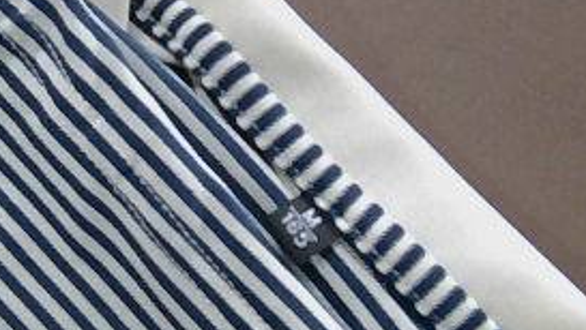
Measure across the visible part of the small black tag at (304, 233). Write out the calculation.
Physical size: about 1.4 cm
Edge pixels: (283, 204), (319, 252)
Apparent size = sqrt((319 - 283)^2 + (252 - 204)^2) = 60 px
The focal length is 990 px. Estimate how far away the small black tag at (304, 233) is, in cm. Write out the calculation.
Depth = focal length * physical size / apparent size = 990 * 1.4 / 60 = 23.1 cm
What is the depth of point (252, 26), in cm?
24.2
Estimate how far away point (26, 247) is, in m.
0.247
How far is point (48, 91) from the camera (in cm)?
24.2
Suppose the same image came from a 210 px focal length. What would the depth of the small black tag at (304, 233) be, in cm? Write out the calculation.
Depth = focal length * physical size / apparent size = 210 * 1.4 / 60 = 4.9 cm
